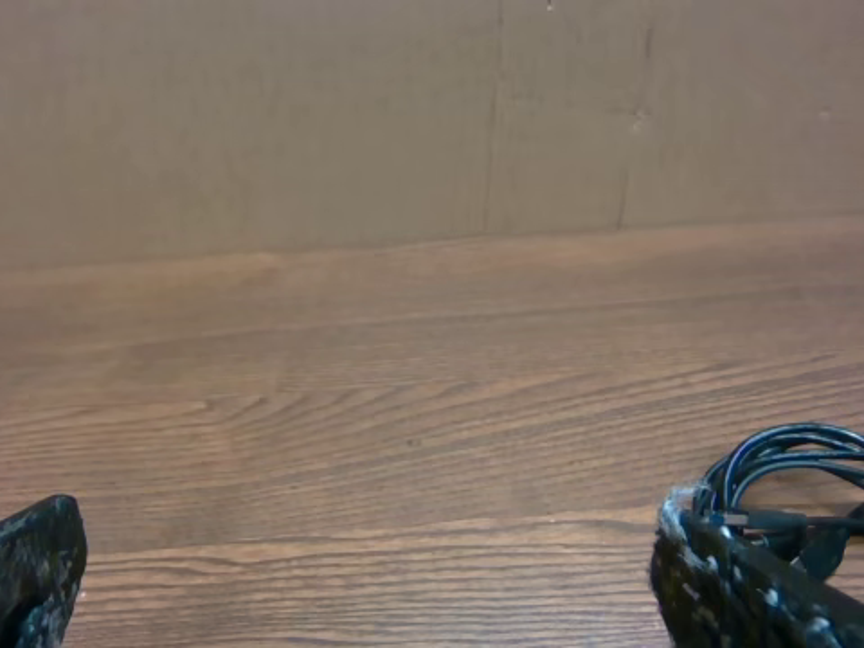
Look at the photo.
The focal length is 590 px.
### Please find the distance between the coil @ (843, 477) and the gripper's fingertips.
13.3in, roughly.

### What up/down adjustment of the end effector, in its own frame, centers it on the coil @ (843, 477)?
The gripper should go 5.5in down.

